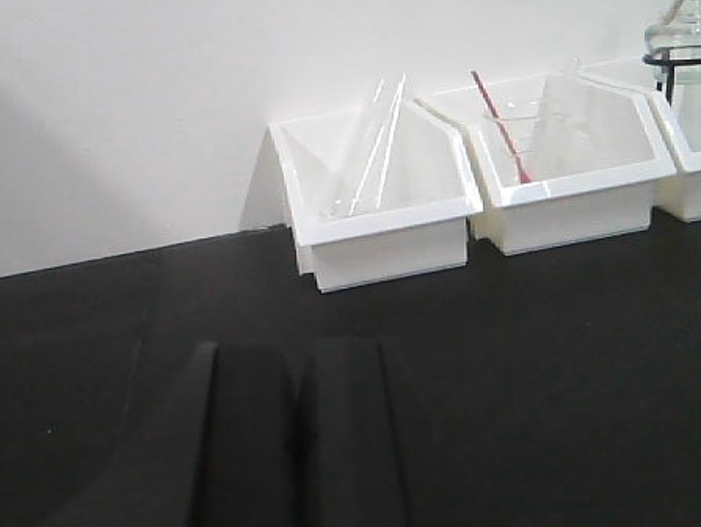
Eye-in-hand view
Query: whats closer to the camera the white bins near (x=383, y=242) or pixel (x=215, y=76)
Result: white bins near (x=383, y=242)
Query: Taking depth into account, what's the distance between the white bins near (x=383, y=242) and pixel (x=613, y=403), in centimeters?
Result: 24
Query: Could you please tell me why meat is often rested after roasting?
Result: Resting lets the juices settle back through the meat, so it stays moister when sliced.
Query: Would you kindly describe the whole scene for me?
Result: A row of white plastic bins stands on a black surface against a white wall, holding clear rod-like or tube-like items and a thin red stick. Part of a clear glass vessel on a dark stand shows at the upper right. Two dark gripper fingers reach in from the bottom of the view.
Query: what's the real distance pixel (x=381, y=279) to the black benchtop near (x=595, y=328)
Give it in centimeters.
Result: 18
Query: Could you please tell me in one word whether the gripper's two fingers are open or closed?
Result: Closed
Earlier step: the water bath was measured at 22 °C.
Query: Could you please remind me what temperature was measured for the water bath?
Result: 22 °C
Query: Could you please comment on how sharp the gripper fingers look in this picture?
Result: Blurry and out of focus
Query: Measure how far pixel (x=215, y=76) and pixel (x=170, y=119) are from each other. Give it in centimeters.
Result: 7
